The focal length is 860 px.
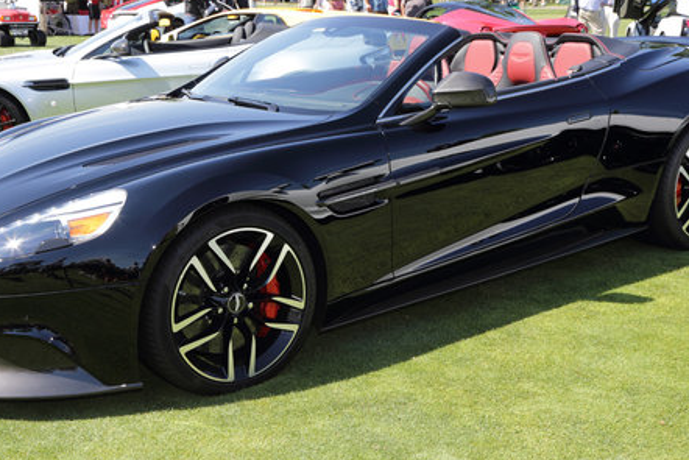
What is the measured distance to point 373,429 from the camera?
295cm

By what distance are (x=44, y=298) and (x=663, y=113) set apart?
3.27 m

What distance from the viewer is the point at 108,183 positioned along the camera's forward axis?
3017mm

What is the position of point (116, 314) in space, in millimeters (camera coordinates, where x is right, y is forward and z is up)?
(-766, 2862, -282)

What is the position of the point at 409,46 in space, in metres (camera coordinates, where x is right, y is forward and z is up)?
(0.30, 3.95, 0.85)

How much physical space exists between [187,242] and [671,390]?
187 centimetres

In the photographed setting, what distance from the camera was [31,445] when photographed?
2.83 metres

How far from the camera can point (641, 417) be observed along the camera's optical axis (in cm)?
305

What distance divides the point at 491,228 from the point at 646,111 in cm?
121

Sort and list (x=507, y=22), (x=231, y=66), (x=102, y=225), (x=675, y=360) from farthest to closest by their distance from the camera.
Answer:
(x=507, y=22)
(x=231, y=66)
(x=675, y=360)
(x=102, y=225)

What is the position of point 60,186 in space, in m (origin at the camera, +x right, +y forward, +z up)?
(-1.02, 3.05, 0.16)

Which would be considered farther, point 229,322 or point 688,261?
point 688,261

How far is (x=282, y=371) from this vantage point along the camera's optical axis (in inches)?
134

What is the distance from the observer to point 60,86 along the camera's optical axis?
748cm

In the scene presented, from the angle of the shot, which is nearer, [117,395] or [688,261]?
[117,395]

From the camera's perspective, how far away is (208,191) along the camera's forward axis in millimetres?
3017

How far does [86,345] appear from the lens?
2.86 meters

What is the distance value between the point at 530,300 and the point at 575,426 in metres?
1.27

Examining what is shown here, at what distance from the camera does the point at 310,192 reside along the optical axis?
325 centimetres

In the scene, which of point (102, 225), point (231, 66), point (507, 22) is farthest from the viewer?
point (507, 22)

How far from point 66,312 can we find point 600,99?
9.23ft

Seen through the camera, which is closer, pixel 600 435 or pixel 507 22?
pixel 600 435

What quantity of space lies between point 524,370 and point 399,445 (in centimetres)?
80
